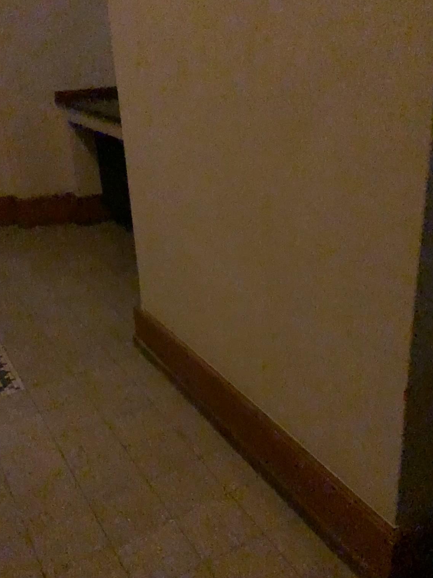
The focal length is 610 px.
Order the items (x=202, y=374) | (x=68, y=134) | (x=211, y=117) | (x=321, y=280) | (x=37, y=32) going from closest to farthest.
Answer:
1. (x=321, y=280)
2. (x=211, y=117)
3. (x=202, y=374)
4. (x=37, y=32)
5. (x=68, y=134)

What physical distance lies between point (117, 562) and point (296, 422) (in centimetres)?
65

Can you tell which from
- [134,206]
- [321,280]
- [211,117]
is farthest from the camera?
[134,206]

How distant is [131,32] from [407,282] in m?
1.46

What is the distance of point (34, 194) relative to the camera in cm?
472

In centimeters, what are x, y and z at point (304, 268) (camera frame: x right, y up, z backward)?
(23, 5, -159)

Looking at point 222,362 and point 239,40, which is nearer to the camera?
point 239,40

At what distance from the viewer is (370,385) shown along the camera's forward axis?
148cm

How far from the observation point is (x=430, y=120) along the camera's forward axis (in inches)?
44.5

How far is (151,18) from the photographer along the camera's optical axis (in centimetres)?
204

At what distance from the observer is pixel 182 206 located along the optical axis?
2.18m

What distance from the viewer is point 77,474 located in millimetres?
2066

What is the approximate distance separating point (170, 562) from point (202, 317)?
0.86 meters

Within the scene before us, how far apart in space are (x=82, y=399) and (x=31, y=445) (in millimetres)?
313

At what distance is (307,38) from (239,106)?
1.17 feet

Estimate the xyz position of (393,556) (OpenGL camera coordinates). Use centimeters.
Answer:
(45, -68, -153)

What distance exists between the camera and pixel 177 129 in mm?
2073

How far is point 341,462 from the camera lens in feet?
5.43

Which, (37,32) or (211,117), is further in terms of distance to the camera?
(37,32)

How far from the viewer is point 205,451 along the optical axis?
7.05 feet

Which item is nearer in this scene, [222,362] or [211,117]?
[211,117]

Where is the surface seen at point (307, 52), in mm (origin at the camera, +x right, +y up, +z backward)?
(206, 532, -1375)

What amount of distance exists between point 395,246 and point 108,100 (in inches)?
132
